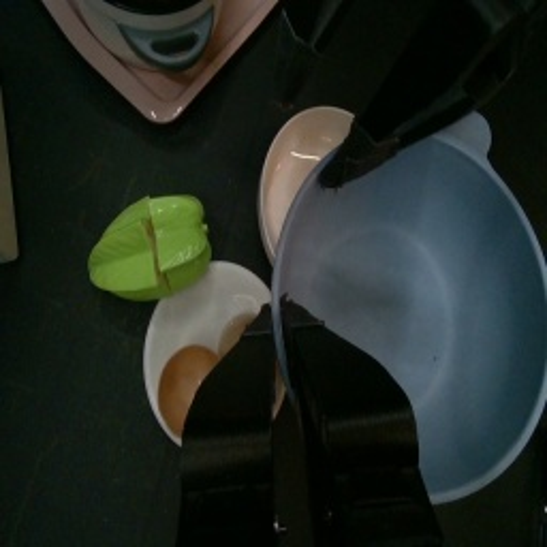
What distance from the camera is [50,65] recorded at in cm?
24.1

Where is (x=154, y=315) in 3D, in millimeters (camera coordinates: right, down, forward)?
(-81, 20, 228)

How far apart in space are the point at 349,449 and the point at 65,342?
215mm

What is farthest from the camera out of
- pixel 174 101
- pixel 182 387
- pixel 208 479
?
pixel 174 101

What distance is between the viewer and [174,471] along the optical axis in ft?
0.746

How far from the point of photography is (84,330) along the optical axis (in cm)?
22.4

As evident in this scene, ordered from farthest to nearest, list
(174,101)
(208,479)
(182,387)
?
1. (174,101)
2. (182,387)
3. (208,479)

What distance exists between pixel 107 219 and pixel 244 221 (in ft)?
0.323

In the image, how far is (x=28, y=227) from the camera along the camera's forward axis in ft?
0.733

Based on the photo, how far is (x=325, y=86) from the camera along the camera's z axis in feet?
0.965

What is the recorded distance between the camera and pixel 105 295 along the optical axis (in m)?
0.229

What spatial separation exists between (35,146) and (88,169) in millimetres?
36

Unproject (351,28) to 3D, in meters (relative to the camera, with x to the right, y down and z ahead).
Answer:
(0.072, -0.172, 0.308)

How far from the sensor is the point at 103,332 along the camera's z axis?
0.227 meters

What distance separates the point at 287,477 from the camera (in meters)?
0.246

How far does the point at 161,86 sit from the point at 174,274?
0.391 ft

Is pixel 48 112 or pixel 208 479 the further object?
pixel 48 112

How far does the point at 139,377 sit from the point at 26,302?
3.19 inches

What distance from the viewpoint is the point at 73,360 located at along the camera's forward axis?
0.722 feet

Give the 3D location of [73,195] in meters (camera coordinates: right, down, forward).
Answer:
(-0.141, -0.042, 0.233)

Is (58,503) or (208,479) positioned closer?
(208,479)

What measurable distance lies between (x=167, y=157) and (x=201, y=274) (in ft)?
0.244
